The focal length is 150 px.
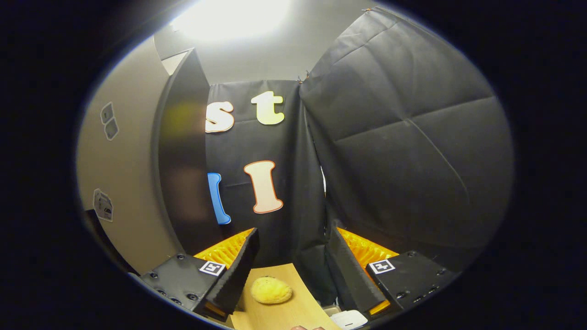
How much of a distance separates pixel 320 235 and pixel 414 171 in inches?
27.20

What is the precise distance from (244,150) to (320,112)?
444mm

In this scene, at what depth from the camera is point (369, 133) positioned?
0.41m

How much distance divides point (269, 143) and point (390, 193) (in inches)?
25.20

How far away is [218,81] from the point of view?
72.9 cm

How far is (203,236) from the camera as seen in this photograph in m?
0.35

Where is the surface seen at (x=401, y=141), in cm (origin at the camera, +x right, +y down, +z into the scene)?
(27.2, -7.9, 30.2)

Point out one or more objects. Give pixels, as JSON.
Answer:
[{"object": "wooden worktop", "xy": [284, 314]}]

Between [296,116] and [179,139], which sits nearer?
[179,139]

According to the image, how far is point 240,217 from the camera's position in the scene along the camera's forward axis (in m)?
0.69

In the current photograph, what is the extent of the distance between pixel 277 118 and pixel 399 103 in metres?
0.67

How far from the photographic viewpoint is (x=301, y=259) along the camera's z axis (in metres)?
0.77

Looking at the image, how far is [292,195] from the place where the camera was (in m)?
0.81

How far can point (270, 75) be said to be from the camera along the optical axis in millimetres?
844

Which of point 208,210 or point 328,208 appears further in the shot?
point 328,208

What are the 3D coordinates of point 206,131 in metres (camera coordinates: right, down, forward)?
(-0.469, -0.223, 0.653)

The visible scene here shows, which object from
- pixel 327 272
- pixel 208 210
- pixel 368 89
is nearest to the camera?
pixel 368 89

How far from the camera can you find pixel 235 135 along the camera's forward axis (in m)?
0.72
